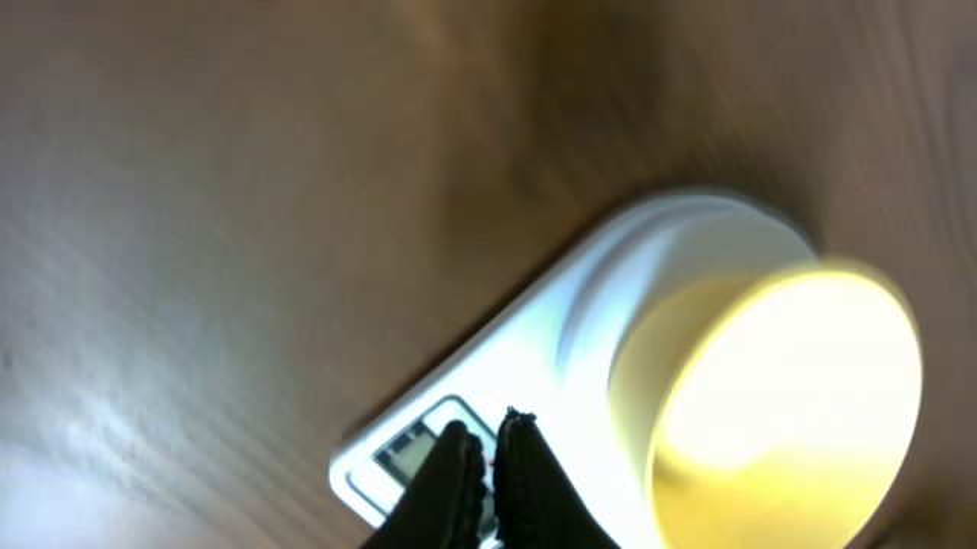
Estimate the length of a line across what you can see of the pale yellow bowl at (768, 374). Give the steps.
True size ≈ 11.3 cm
Opposite edges: (611, 407), (916, 407)
Size in pixels = 916 - 611 = 305 px
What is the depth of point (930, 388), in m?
0.318
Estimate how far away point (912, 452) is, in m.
0.324
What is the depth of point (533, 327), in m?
0.197
